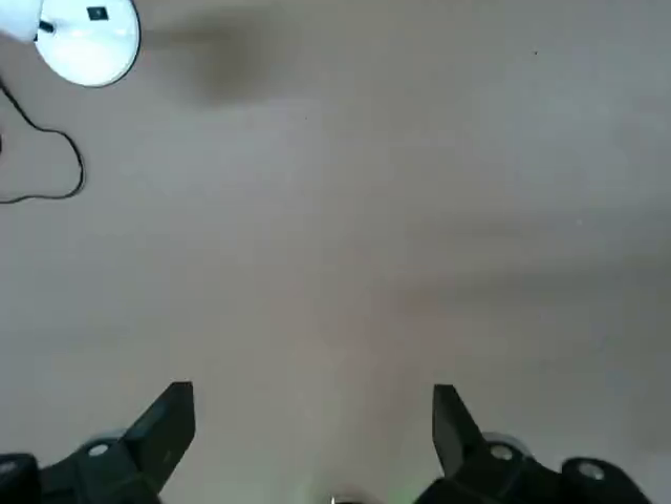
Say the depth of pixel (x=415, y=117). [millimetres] Pixel (x=415, y=117) sits 529 mm from the camera.
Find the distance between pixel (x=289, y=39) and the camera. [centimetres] Measured from the camera, pixel (x=289, y=39) is 52.1 cm away.
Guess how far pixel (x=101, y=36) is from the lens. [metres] In this image, the depth of pixel (x=101, y=36) is roughly 0.510 m.
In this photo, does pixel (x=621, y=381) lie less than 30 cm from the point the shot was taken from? no
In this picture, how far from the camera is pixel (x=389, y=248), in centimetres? From where the picture was taken, pixel (x=389, y=248) is about 56.4 cm away.
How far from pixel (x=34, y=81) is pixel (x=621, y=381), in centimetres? The direct distance between pixel (x=621, y=381) and pixel (x=34, y=81) works out to 92.1 cm.
